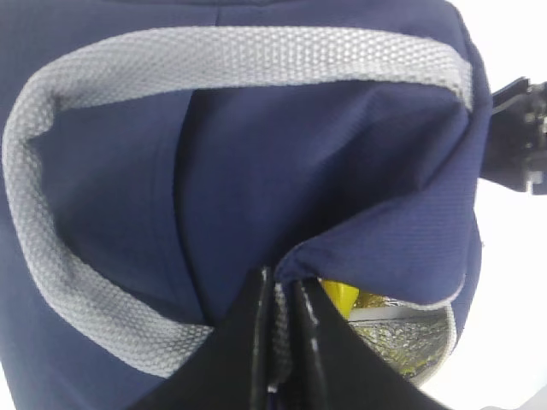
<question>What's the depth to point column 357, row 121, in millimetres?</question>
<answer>Approx. 122 mm</answer>
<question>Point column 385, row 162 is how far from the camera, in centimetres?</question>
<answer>Approx. 12.6 cm</answer>
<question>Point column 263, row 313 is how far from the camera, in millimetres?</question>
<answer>Approx. 92 mm</answer>
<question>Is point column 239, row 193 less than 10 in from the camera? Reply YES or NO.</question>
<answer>YES</answer>
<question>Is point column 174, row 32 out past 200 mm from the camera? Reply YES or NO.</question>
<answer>NO</answer>
